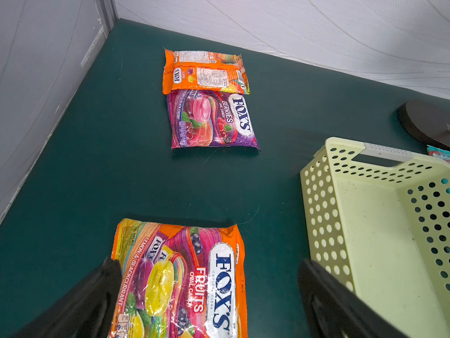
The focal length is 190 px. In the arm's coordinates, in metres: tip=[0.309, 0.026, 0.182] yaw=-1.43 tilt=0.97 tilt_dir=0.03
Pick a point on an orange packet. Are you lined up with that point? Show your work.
Orange packet: pixel (182, 281)
Going straight down, the gripper lands at: (189, 272)
Offset right in the image: about -0.008 m
Offset up in the image: about -0.009 m
Image right, in the arm's axes = (cos(yaw), sin(yaw)) = (cos(-1.43), sin(-1.43)) = (0.140, -0.990)
Image up, in the arm's axes = (-sin(yaw), cos(yaw)) = (0.990, 0.140)
Move = offset right * image right + offset up * image up = -0.008 * (0.140, -0.990) + (-0.009) * (0.990, 0.140) = (-0.010, 0.007) m
Goal = tip + move = (0.309, 0.026) + (-0.010, 0.007) = (0.299, 0.033) m
Length of the move = sqrt((-0.010)^2 + 0.007^2) = 0.012 m
Lined up (within 0.02 m)? 0.012 < 0.02, so yes
